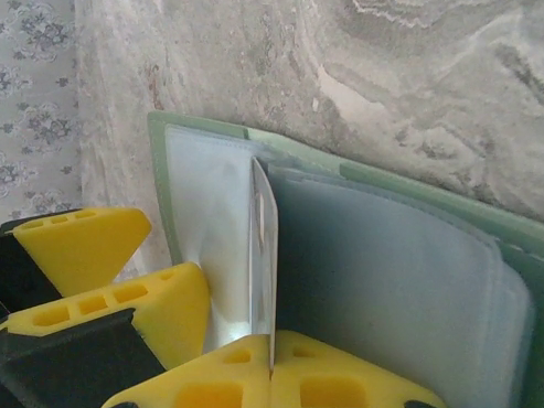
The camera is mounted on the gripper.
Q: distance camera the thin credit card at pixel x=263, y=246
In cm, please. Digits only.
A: 11.5
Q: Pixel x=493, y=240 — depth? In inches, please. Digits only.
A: 2.6
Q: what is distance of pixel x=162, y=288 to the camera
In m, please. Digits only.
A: 0.137
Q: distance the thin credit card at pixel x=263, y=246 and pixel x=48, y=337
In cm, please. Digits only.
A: 6.3
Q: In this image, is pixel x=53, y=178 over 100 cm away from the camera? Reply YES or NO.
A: NO.
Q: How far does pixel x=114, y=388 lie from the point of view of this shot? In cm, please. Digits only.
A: 12.3
